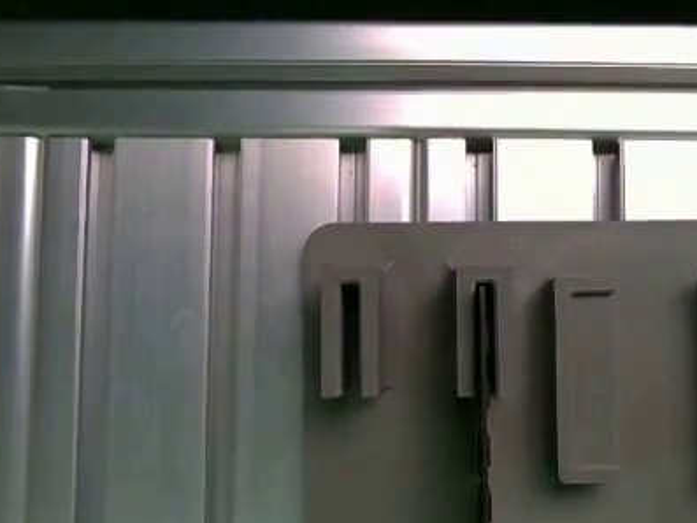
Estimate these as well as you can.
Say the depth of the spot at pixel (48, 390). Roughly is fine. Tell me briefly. Maybe 22 cm.
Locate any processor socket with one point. No processor socket in view, so I can't say.
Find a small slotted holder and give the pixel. (480, 336)
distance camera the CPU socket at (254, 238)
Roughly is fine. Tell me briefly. I can't find the CPU socket in this picture.
